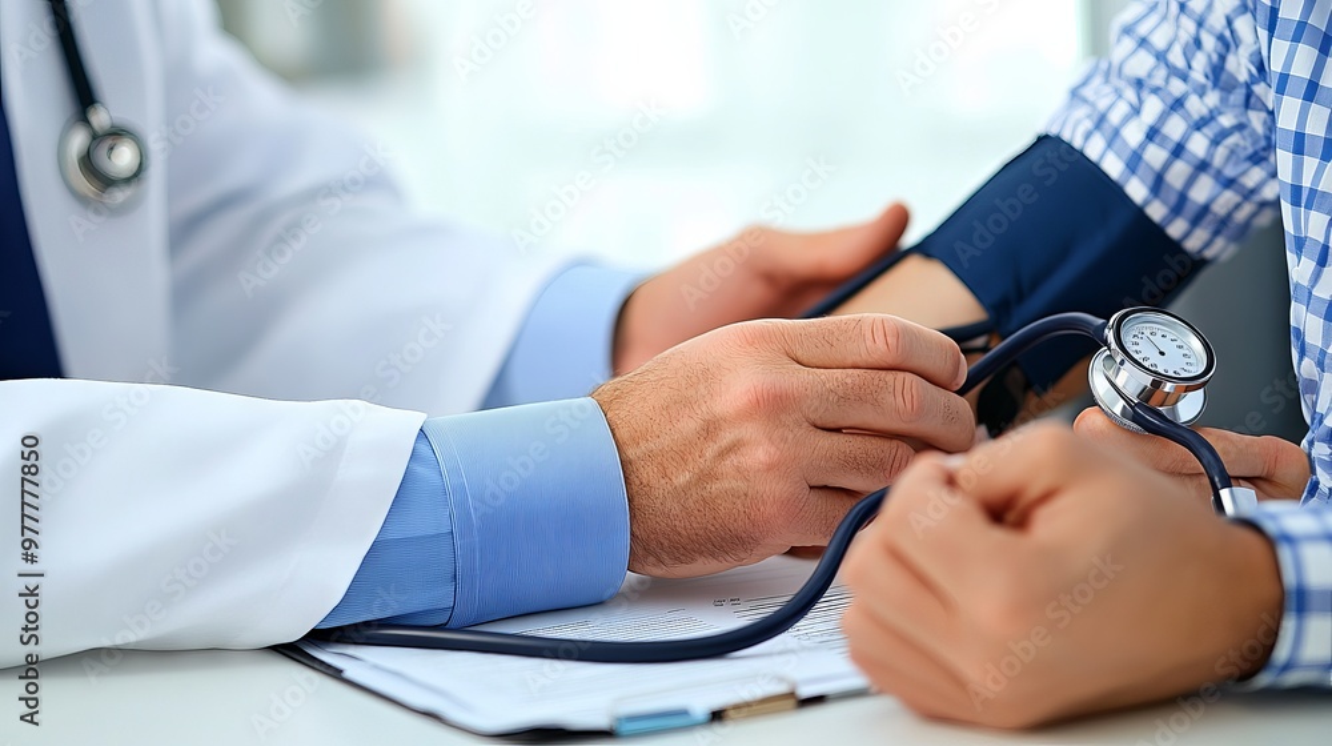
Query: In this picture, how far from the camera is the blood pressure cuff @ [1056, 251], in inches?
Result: 37 in.
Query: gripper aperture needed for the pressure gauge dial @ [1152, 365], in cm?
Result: 5 cm.
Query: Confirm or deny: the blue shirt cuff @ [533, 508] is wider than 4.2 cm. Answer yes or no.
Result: Yes.
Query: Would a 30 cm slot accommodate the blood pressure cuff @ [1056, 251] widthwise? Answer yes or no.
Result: Yes.
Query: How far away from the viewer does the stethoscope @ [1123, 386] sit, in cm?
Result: 70 cm.
